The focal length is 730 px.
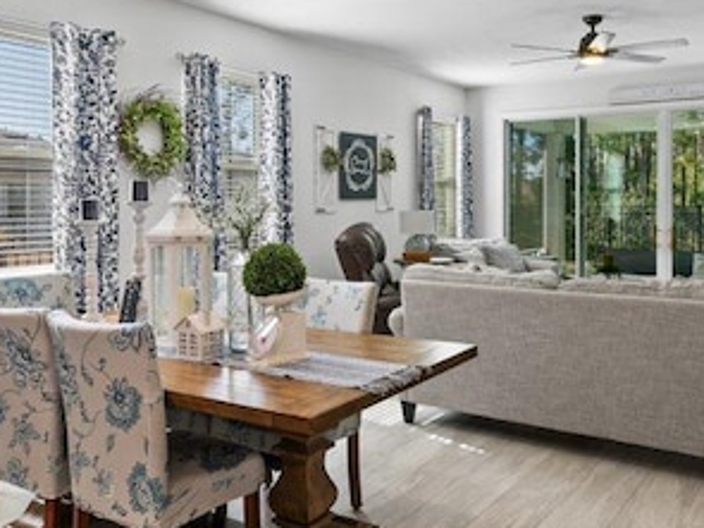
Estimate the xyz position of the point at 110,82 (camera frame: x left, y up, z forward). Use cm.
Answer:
(149, 113, 445)

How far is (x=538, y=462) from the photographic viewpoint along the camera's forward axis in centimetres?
376

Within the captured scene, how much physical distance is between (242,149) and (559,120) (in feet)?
14.1

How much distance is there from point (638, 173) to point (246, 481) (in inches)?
261

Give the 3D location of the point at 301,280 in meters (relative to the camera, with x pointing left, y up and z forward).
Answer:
(0.17, -0.05, 2.58)

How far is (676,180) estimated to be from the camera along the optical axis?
7598 millimetres

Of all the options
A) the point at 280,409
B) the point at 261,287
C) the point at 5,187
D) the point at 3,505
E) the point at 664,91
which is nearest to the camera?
the point at 280,409

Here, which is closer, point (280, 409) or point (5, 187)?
point (280, 409)

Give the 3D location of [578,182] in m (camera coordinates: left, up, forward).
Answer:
(-2.61, 0.95, 8.23)

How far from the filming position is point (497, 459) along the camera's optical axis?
12.5ft

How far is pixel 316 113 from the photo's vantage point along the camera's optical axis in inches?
253

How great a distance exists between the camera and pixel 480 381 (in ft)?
13.3

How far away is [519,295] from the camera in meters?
3.82

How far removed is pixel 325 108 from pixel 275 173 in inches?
41.4

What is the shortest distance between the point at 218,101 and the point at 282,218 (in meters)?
1.12

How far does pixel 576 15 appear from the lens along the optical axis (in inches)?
209

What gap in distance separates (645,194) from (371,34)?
375cm

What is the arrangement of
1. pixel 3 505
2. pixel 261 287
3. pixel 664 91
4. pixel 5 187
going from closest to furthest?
pixel 261 287, pixel 3 505, pixel 5 187, pixel 664 91

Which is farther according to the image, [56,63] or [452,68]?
[452,68]

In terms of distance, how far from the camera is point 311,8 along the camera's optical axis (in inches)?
204

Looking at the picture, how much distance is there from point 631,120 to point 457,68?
2066mm

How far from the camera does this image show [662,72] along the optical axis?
750 cm

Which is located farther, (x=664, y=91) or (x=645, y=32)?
(x=664, y=91)
